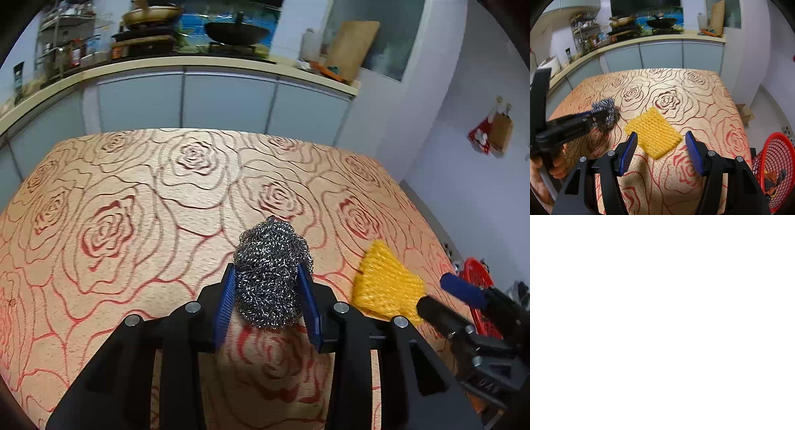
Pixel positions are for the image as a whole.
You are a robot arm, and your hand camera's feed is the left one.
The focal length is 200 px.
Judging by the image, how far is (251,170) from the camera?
9.41 inches

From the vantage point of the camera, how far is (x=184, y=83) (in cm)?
58.5

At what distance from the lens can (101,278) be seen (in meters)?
0.111

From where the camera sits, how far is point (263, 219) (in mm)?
186

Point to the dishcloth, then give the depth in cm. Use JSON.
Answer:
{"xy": [384, 281], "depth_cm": 14.1}

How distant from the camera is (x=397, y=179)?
0.893 metres

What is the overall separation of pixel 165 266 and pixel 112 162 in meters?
0.176

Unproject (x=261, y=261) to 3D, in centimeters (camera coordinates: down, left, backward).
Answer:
(2.3, 0.2, -11.4)

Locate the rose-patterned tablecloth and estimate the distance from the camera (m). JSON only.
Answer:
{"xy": [133, 215], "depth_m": 0.156}

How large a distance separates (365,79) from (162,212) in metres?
0.981

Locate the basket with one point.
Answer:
(474, 275)

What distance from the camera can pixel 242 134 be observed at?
29.9 cm

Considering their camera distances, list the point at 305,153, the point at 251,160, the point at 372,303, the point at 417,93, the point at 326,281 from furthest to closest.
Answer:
the point at 417,93 → the point at 305,153 → the point at 251,160 → the point at 326,281 → the point at 372,303

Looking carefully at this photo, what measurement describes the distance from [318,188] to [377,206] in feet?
0.300

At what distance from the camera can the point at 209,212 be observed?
0.588 feet

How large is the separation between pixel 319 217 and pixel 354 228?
0.143 feet

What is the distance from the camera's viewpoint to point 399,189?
1.026ft

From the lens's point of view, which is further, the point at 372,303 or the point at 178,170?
the point at 178,170

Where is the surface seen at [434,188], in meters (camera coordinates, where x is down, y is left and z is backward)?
(-0.322, -1.721, -1.531)

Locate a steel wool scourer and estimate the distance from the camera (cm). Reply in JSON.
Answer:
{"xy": [270, 275], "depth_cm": 11.0}

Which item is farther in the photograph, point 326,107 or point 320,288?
point 326,107
